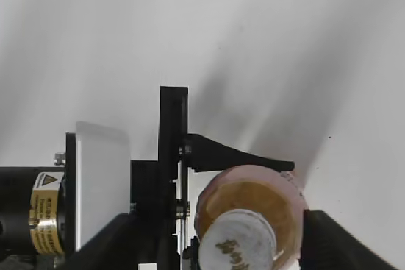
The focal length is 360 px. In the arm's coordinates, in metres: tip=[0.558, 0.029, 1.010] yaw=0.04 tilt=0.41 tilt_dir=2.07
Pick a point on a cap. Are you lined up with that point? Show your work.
Cap: at (236, 252)
Going straight down, the gripper lands at: (219, 239)
Offset right in the image ≈ 0.007 m
Offset up in the image ≈ -0.002 m
Image right, in the arm's axes = (cos(yaw), sin(yaw)) = (cos(0.04), sin(0.04)) = (0.999, 0.040)
Image up, in the arm's axes = (-sin(yaw), cos(yaw)) = (-0.040, 0.999)
Move = offset right × image right + offset up × image up = 0.007 × (0.999, 0.040) + (-0.002) × (-0.040, 0.999) = (0.007, -0.002) m
Target = tip + move = (0.558, 0.029) + (0.007, -0.002) = (0.565, 0.027) m
Distance to move = √(0.007² + (-0.002)²) = 0.007 m
Lined up (within 0.02 m)? 0.007 < 0.02, so yes
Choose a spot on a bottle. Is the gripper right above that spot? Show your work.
Bottle: at (251, 199)
Going straight down, the gripper lands at: (219, 239)
Offset right in the image ≈ 0.007 m
Offset up in the image ≈ 0.009 m
Image right, in the arm's axes = (cos(yaw), sin(yaw)) = (cos(0.04), sin(0.04)) = (0.999, 0.040)
Image up, in the arm's axes = (-sin(yaw), cos(yaw)) = (-0.040, 0.999)
Move = offset right × image right + offset up × image up = 0.007 × (0.999, 0.040) + 0.009 × (-0.040, 0.999) = (0.007, 0.009) m
Target = tip + move = (0.558, 0.029) + (0.007, 0.009) = (0.565, 0.038) m
Distance to move = √(0.007² + 0.009²) = 0.011 m
Lined up (within 0.02 m)? 0.011 < 0.02, so yes
